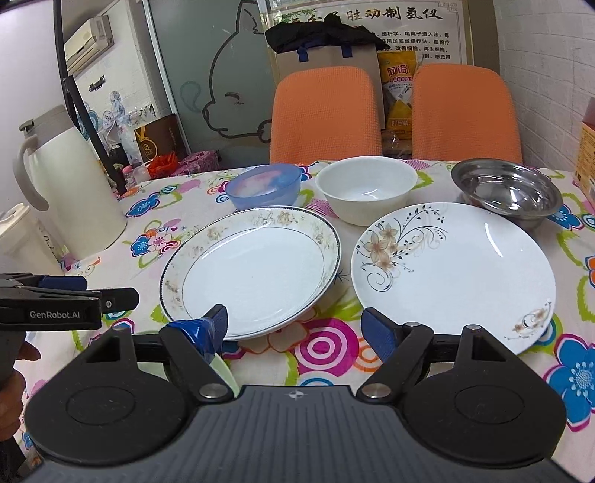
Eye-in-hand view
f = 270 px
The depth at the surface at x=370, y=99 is 726 mm.
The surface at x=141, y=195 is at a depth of 535 mm.
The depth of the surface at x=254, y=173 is 388 mm.
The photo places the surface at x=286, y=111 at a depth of 846 mm.
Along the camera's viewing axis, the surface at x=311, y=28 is 892 mm out.
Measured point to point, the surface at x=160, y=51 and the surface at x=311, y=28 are 995 mm apart.
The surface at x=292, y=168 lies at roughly 371 mm from the camera.
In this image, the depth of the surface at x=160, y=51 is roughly 1242 mm.
